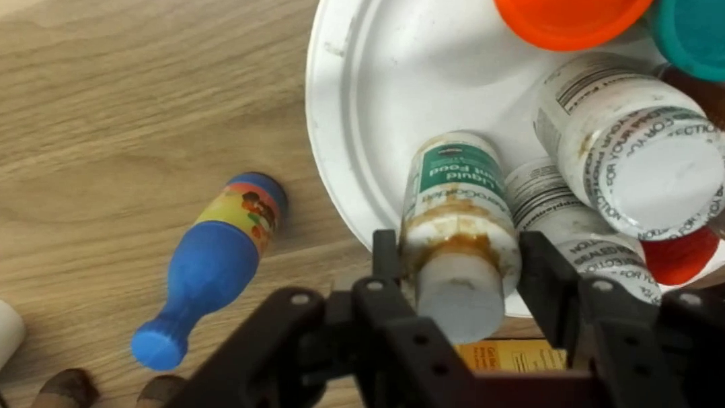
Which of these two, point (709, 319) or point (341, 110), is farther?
point (341, 110)

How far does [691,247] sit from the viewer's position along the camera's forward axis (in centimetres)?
18.1

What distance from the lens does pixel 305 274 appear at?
27.4cm

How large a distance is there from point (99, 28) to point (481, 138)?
0.588 feet

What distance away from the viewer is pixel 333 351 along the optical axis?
0.385ft

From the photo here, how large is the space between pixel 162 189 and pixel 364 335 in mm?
180

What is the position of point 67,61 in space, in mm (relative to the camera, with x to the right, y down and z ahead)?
(-137, -66, 231)

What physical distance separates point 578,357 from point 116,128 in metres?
0.227

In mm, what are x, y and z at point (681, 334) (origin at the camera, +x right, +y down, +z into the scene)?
(73, 30, 113)

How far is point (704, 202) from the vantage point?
143 millimetres

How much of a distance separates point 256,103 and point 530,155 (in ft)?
0.426

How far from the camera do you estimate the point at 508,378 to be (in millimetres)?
96

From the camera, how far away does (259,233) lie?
21.4 centimetres

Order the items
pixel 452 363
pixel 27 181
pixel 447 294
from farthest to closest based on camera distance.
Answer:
pixel 27 181 → pixel 447 294 → pixel 452 363

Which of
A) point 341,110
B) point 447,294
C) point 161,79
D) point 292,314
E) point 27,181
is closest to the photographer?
point 292,314

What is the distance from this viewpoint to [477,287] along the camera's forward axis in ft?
0.470

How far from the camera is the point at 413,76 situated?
215 millimetres

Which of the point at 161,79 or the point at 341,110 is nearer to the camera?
the point at 341,110

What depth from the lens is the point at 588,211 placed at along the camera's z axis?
0.619 feet

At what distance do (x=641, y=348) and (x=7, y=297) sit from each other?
0.343m

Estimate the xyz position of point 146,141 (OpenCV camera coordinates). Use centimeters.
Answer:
(-10.7, -3.1, 24.6)

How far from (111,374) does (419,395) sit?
31.2 cm

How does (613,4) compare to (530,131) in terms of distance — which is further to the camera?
(530,131)
